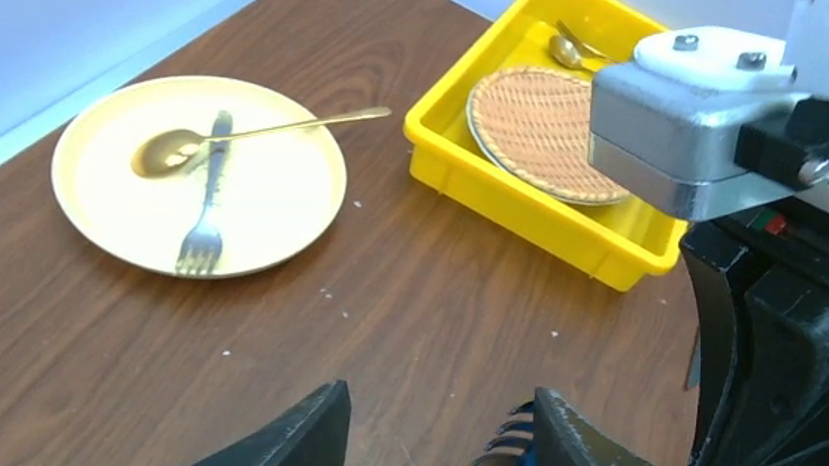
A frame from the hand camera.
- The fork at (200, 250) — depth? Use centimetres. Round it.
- 40 centimetres.
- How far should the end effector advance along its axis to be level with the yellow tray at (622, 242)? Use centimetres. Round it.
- 26 centimetres.
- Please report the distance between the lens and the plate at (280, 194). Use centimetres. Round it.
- 46 centimetres.
